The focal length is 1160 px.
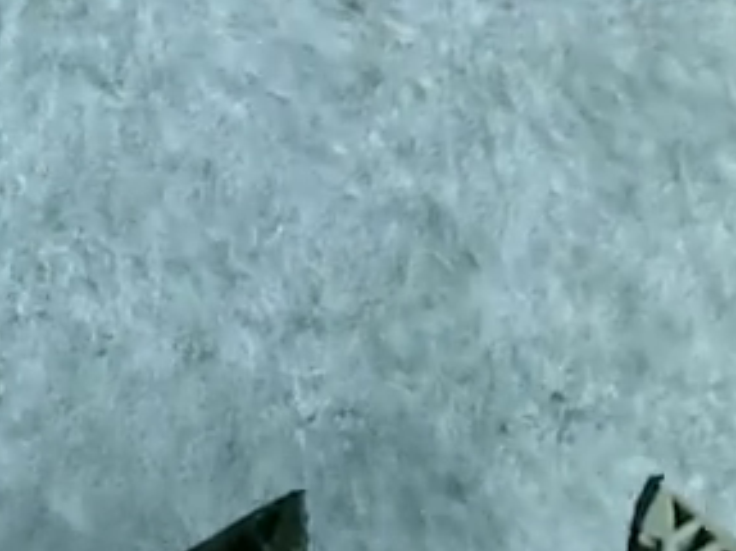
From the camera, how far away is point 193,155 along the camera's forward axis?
0.515ft

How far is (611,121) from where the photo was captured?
0.16 metres

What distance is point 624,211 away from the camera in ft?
0.51

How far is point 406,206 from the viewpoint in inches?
6.14

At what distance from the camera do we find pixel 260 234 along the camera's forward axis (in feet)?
0.51

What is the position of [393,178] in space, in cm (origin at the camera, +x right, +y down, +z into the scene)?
(0.3, -1.3, 15.7)

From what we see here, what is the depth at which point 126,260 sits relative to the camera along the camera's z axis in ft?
0.51

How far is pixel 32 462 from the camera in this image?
148 mm

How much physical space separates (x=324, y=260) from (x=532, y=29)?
0.140 feet

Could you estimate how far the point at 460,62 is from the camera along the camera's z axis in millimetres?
160

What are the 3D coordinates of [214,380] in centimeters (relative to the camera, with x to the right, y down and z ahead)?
(-2.0, 1.4, 15.1)

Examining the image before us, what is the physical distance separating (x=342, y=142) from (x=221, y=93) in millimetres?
18

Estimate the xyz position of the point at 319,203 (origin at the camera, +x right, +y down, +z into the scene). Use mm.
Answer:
(-7, -10, 156)

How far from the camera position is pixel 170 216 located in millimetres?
155
